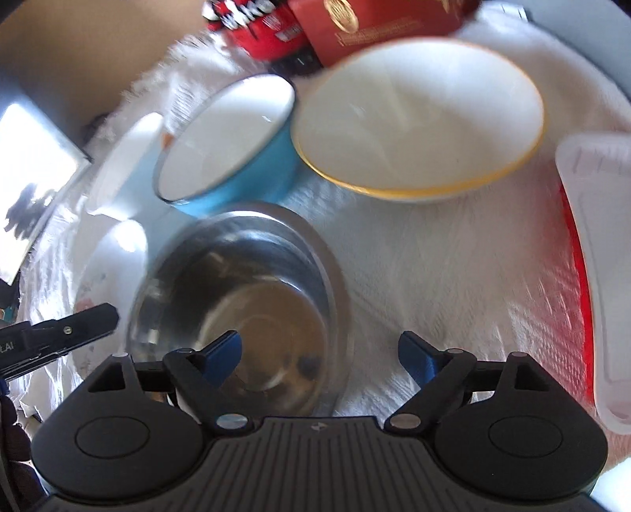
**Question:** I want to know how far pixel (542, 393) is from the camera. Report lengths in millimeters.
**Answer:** From where the picture was taken, pixel (542, 393) is about 58mm away.

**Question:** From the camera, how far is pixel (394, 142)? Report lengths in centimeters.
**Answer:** The range from the camera to pixel (394, 142) is 22.2cm.

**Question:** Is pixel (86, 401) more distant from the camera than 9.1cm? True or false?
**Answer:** False.

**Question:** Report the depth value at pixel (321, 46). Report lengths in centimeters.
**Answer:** In this image, the depth of pixel (321, 46) is roughly 27.3cm.

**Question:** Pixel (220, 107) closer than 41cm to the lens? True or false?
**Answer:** True.

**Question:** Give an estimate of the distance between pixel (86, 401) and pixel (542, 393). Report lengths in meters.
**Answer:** The 3D distance between pixel (86, 401) and pixel (542, 393) comes to 0.121m.

